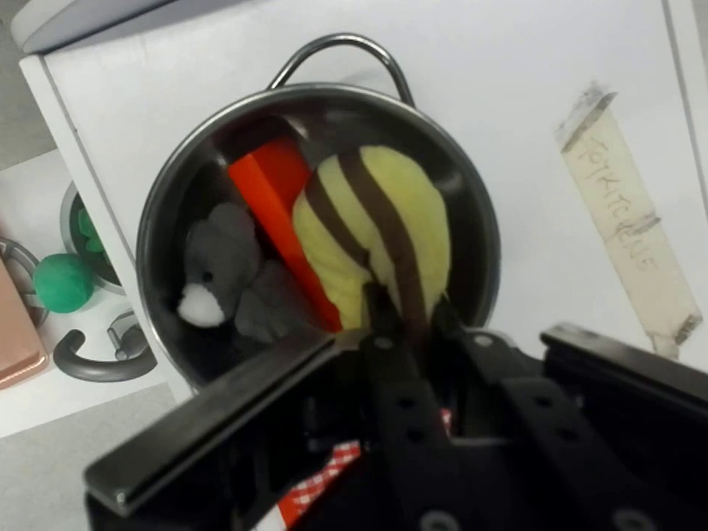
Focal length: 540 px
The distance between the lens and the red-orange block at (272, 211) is 7.5 inches.
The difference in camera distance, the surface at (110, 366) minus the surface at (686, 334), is 8.6 inches.
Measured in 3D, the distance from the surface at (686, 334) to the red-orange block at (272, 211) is 7.7 inches.
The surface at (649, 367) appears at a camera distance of 4.6 inches.
